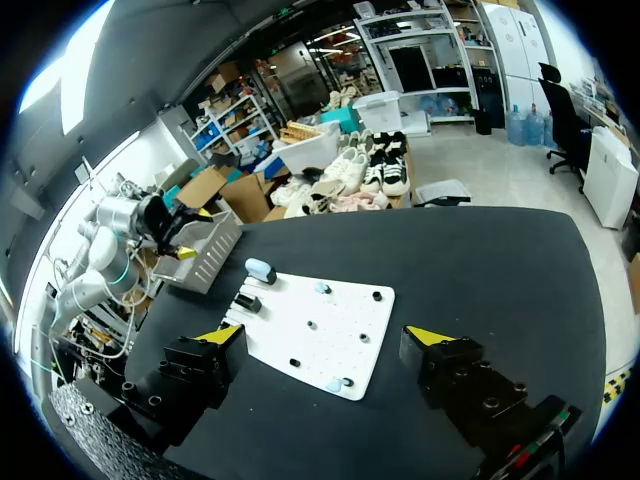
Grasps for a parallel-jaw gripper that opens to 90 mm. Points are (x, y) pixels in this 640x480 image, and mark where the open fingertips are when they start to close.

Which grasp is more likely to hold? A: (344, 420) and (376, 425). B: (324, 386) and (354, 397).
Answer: B

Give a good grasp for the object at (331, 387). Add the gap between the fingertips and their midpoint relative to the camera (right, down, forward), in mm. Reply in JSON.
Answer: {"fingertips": [[320, 380], [363, 390]], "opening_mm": 56, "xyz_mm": [20, 157, 210]}

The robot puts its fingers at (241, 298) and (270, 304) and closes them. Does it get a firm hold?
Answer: Yes

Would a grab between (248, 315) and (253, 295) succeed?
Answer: Yes

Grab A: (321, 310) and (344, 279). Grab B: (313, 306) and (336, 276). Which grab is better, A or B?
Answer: B

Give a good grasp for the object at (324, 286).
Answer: [[317, 299], [330, 281]]

